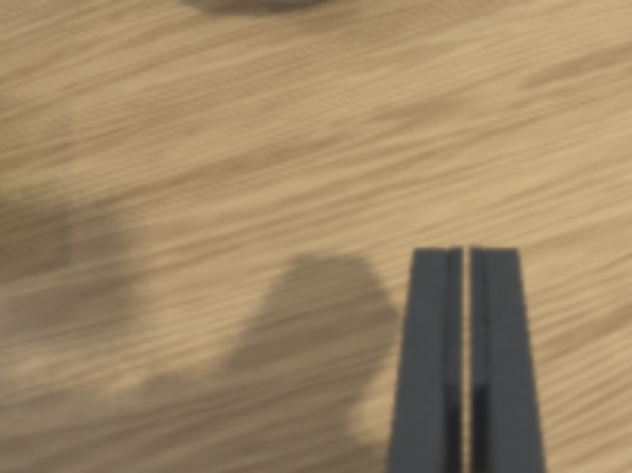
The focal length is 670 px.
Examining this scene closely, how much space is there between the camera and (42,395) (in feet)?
0.58

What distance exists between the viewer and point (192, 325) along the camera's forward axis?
178 millimetres

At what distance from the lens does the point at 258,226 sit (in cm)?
18.8

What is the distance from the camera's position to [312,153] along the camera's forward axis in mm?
196

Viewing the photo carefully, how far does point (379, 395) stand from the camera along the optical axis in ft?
0.52
